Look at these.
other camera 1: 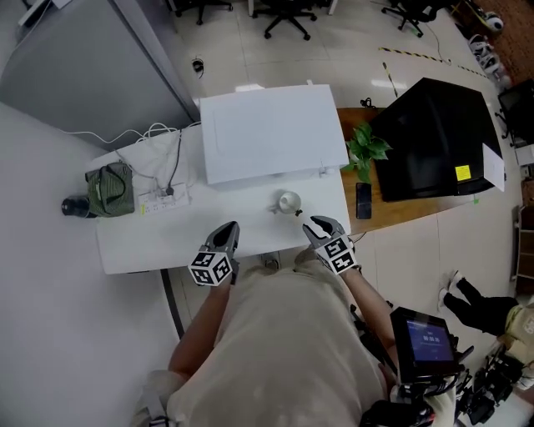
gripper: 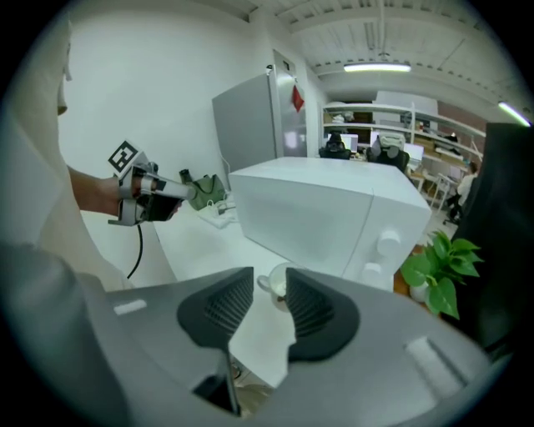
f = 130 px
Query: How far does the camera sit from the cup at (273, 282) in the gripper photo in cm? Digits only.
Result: 23.0
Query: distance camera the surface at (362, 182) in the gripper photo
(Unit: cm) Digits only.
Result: 18.9
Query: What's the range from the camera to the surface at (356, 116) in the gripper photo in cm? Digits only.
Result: 290.5
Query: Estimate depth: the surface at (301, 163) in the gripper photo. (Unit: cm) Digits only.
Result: 36.8
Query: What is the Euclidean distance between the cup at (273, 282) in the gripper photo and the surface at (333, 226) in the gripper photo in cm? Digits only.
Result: 15.9
